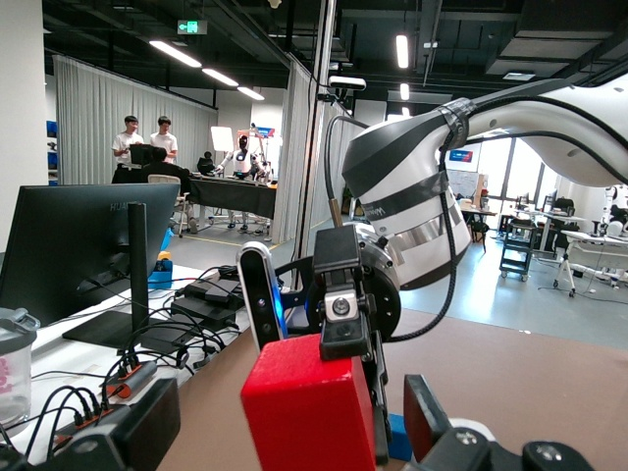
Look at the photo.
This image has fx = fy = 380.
fingers-to-red block at (308, 409) vertical offset, gripper frame (centimetres): down 2.8
the red block at (308, 409) distance along gripper axis (centimetres): 2.9
